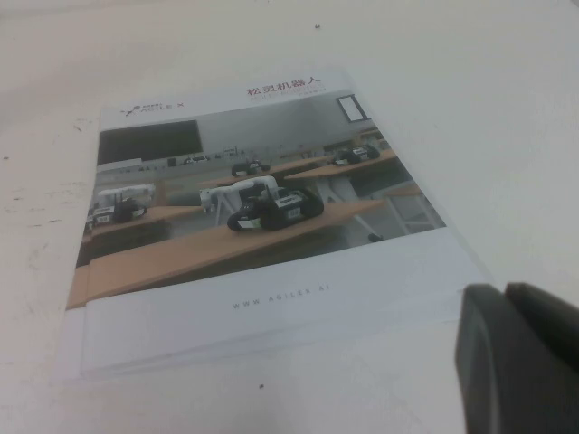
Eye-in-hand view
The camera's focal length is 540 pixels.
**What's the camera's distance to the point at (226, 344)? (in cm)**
27.4 cm

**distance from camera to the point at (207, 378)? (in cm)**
26.1 cm

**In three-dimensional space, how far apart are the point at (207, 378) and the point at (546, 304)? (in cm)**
19.0 cm

